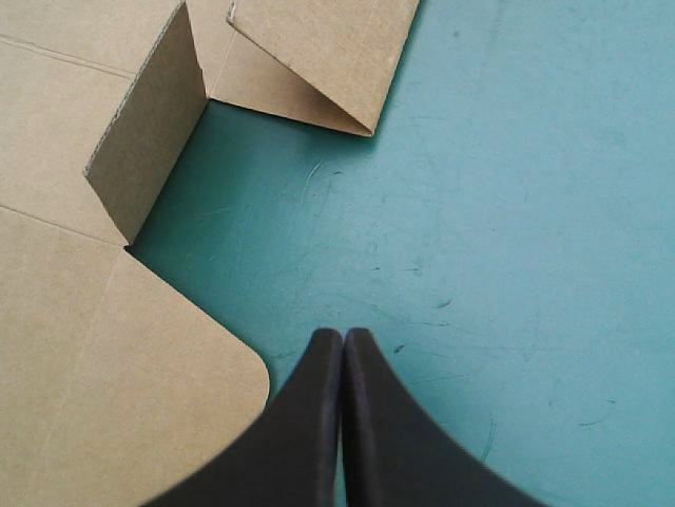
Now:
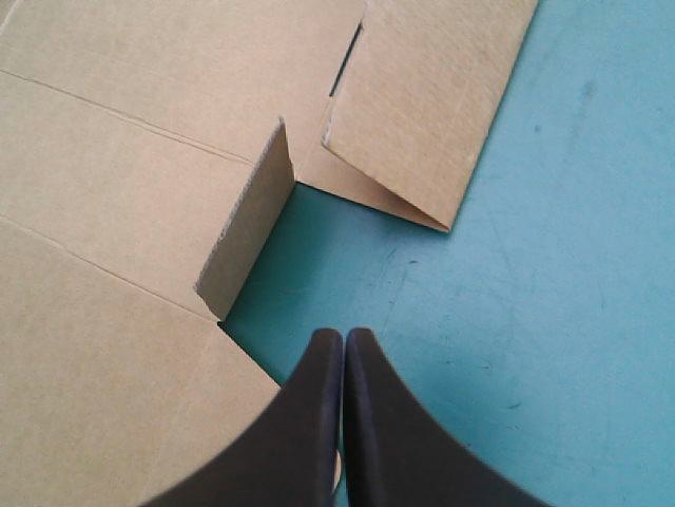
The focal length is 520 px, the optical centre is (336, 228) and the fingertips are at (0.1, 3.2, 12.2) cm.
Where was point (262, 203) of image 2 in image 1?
[166, 101]
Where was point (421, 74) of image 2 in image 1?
out of view
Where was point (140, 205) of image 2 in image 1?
[32, 131]
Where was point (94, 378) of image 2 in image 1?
out of view
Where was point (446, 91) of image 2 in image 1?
out of view
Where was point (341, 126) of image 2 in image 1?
[248, 2]
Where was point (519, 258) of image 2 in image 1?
[443, 160]
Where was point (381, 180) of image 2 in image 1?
[296, 69]
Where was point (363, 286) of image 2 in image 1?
[286, 201]
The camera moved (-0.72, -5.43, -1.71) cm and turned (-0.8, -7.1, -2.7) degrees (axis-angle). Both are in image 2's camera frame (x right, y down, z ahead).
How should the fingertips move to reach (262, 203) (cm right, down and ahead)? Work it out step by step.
In image 1: (166, 101)
Lens distortion: small
Corrected for the turn = (166, 101) rotated by (0.8, 7.1, 2.7) degrees = (240, 91)
Disparity in y = 91 - 203 = -112 px
Pixels from centre = 91 - 228 = -137 px
Depth = (focal length * move down - pixels from centre * move ahead) / disparity = (520 * (-5.43) - (-137) * (-1.71)) / (-112) = (-2823.6 - 234.27) / (-112) = -3057.87 / (-112) = 27.3 cm
Right of the camera = (x - centre x) * depth / focal length = (262 - 336) * 27.3 / 520 = -3.9 cm
Down from the camera = (y - centre y) * depth / focal length = (203 - 228) * 27.3 / 520 = -1.3 cm
From the fingertips = (right, down, depth) - fingertips = (-3.9, -1.3, 27.3) - (0.1, 3.2, 12.2) = (-4.0, -4.5, 15.1) cm
If I closed now, would that point be between the fingertips? no
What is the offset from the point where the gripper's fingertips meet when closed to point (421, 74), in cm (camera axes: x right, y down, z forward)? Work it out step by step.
In image 1: out of view, so can't triangulate
Estimated depth: about 27.2 cm
Right of the camera = (x - centre x) * depth / focal length = (421 - 336) * 27.2 / 520 = 4.4 cm
Down from the camera = (y - centre y) * depth / focal length = (74 - 228) * 27.2 / 520 = -8.1 cm
From the fingertips = (right, down, depth) - fingertips = (4.4, -8.1, 27.2) - (0.1, 3.2, 12.2) = (4.3, -11.3, 15.0) cm
If I closed now, would that point be between the fingertips? no
